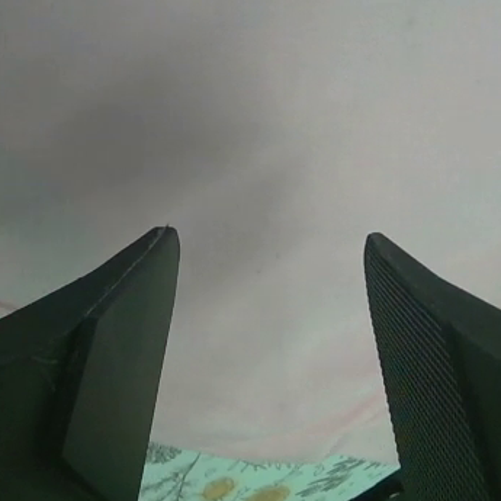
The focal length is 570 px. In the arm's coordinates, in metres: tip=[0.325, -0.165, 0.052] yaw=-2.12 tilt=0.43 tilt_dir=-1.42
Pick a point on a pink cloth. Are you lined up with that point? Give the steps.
Pink cloth: pixel (288, 38)
Where the gripper would land: (227, 165)
Error right in the picture ≈ 0.019 m
Error up in the picture ≈ 0.040 m
Picture right, in the arm's axes = (cos(yaw), sin(yaw)) = (cos(-2.12), sin(-2.12)) = (-0.522, -0.853)
Picture up, in the arm's axes = (-sin(yaw), cos(yaw)) = (0.853, -0.522)
Move = error right × picture right + error up × picture up = 0.019 × (-0.522, -0.853) + 0.040 × (0.853, -0.522) = (0.024, -0.037) m
New position = tip + move = (0.325, -0.165) + (0.024, -0.037) = (0.349, -0.202) m
Distance to move = √(0.024² + (-0.037)²) = 0.044 m
Lined up (within 0.02 m)? 0.044 ≥ 0.02, so no
